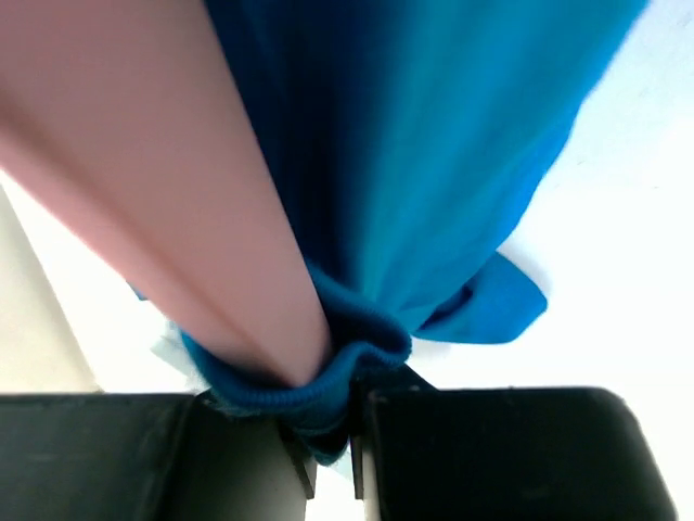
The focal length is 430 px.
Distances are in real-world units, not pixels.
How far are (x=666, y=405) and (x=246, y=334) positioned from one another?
0.194 metres

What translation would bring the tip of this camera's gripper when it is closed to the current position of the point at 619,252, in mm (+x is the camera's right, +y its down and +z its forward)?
(107, -22, 8)

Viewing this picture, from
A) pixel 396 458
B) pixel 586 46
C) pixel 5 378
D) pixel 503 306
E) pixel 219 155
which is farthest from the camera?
pixel 5 378

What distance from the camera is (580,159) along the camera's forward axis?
0.492ft

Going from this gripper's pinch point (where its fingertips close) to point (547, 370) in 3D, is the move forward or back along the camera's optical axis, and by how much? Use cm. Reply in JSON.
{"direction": "forward", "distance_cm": 5.1}

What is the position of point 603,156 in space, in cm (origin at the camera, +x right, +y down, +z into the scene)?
(8.8, -3.8, 14.6)

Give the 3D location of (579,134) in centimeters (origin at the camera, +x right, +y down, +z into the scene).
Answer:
(8.0, -4.6, 14.7)

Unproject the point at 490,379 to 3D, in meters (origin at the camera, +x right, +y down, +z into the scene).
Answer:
(0.074, 0.059, 0.222)

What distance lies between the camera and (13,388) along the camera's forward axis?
542mm

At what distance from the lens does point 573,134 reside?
5.81 inches

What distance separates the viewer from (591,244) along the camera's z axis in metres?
0.162

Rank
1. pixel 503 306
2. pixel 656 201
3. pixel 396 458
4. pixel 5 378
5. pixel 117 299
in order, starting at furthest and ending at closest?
pixel 5 378
pixel 117 299
pixel 503 306
pixel 656 201
pixel 396 458

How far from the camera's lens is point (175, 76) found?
4.4 centimetres

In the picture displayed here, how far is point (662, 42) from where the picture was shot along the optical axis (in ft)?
0.407

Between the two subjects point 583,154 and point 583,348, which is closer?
point 583,154

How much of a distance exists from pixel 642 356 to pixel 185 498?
193mm

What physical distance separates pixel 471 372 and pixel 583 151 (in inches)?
4.97

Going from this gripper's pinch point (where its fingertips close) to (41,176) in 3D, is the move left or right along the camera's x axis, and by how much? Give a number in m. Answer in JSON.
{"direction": "left", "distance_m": 0.022}

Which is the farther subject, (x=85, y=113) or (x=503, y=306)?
(x=503, y=306)

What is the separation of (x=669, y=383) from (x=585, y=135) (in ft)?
0.356

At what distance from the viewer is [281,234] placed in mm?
64

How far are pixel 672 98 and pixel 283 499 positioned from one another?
15.4cm

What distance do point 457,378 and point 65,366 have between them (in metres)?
0.596

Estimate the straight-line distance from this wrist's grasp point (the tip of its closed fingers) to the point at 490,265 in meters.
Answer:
0.072

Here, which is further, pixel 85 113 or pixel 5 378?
pixel 5 378

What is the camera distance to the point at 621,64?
0.430 ft

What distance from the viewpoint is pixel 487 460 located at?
0.030 m
